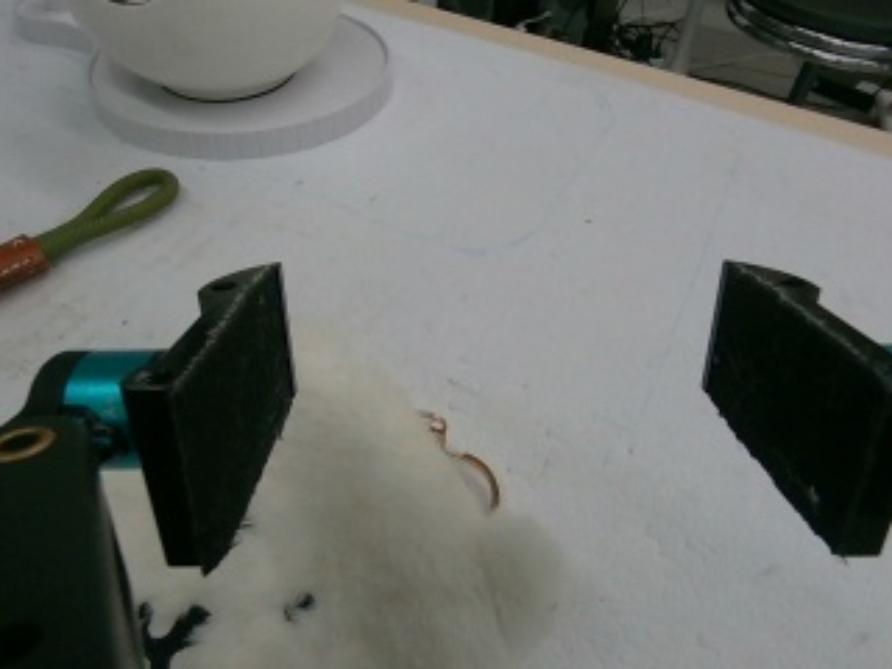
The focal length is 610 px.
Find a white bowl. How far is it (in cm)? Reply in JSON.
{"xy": [218, 48], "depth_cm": 27.2}
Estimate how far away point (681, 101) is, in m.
0.358
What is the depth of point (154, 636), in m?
0.152
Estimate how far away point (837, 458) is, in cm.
8.0
